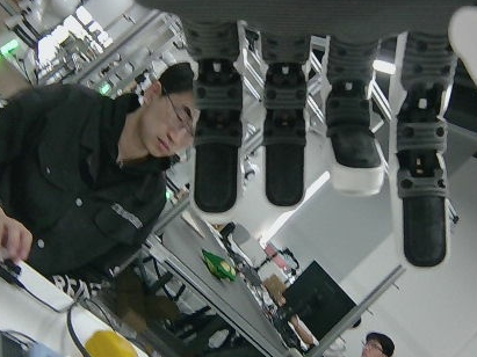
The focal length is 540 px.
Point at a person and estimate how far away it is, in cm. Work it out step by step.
Position in the image: (78, 187)
Endpoints: (56, 84), (90, 289)
Span in pixels = √((90 - 56)² + (289 - 84)²) = 208 px
True span ≈ 51.7 cm
Distance = focal length × true span / span in pixels = 540 × 51.7 / 208 = 134.2 cm
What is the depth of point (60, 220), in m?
1.28
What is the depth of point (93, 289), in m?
1.36
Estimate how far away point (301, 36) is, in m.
0.20
